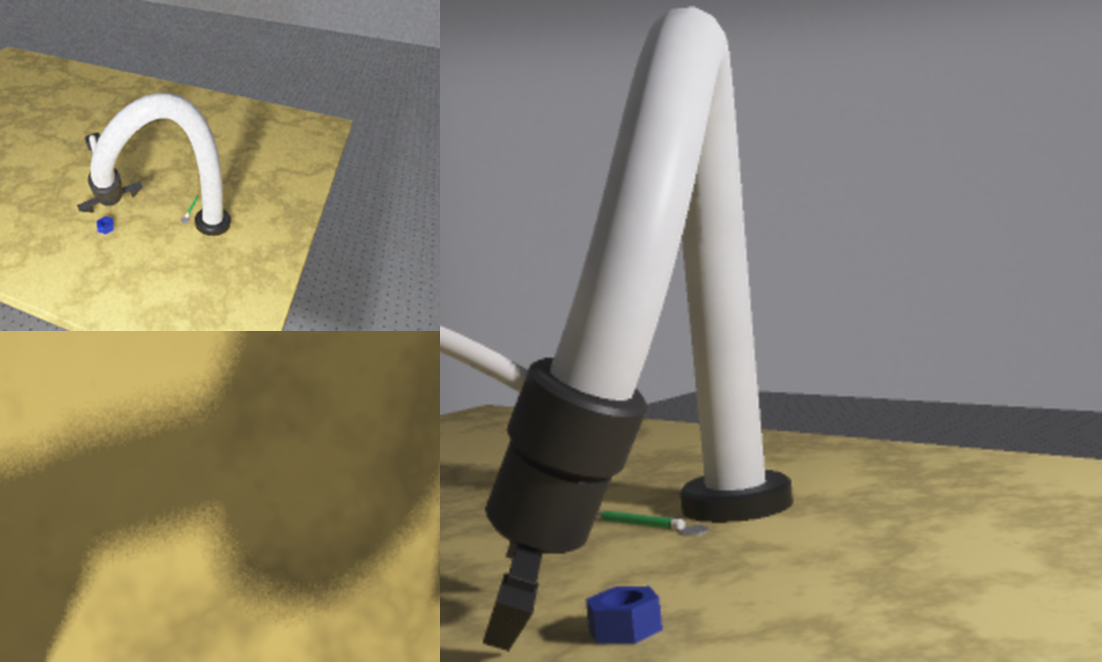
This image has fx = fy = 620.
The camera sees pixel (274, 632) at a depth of 0.163 m.
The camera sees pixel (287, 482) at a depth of 0.167 m.
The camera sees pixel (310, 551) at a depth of 0.166 m.
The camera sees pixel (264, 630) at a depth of 0.163 m.
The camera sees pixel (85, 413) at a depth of 0.160 m.
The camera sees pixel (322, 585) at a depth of 0.166 m.
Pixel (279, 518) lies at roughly 0.165 m from the camera.
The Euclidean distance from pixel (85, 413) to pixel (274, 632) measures 0.075 m.
